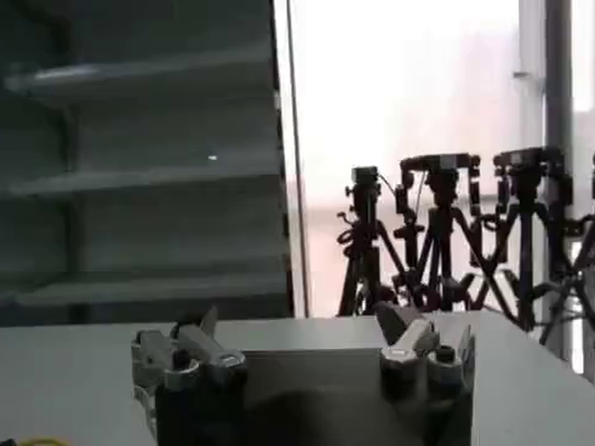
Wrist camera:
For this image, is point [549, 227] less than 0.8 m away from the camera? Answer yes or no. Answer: no
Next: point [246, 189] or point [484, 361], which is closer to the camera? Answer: Point [484, 361] is in front.
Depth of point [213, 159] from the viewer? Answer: It's about 1.58 m away.
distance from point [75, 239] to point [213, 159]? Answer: About 0.65 m.
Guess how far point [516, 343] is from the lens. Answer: Close to 0.52 m.
